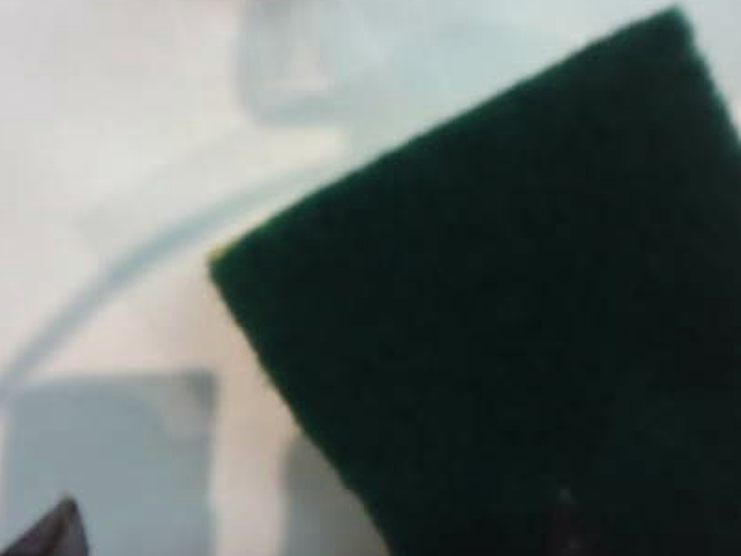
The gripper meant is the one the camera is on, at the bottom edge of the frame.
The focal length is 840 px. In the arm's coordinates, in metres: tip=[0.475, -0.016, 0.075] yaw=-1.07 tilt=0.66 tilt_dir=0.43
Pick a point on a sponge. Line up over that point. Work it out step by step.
Sponge: at (553, 305)
Where the gripper would land: (320, 477)
Offset right in the picture: about 0.029 m
Offset up in the picture: about 0.026 m
Picture right, in the arm's axes = (cos(yaw), sin(yaw)) = (cos(-1.07), sin(-1.07)) = (0.480, -0.877)
Picture up, in the arm's axes = (-sin(yaw), cos(yaw)) = (0.877, 0.480)
Move = offset right * picture right + offset up * picture up = 0.029 * (0.480, -0.877) + 0.026 * (0.877, 0.480) = (0.037, -0.013) m
New position = tip + move = (0.475, -0.016) + (0.037, -0.013) = (0.512, -0.029) m
Distance to move = sqrt(0.037^2 + (-0.013)^2) = 0.039 m
Lined up to begin with (within 0.02 m)? 0.039 >= 0.02, so no
